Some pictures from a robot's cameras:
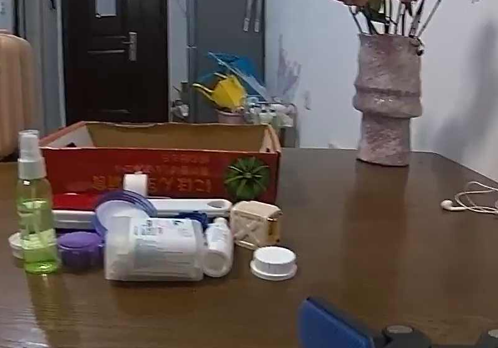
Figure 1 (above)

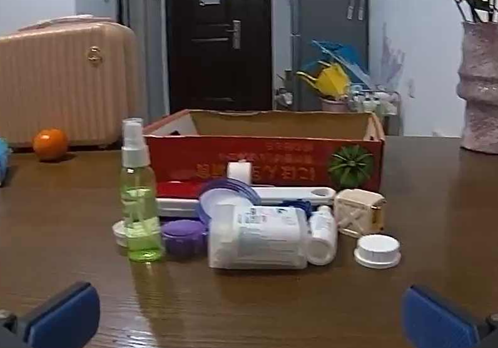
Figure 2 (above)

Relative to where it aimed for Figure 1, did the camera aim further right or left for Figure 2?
left
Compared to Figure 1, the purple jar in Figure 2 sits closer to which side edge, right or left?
right
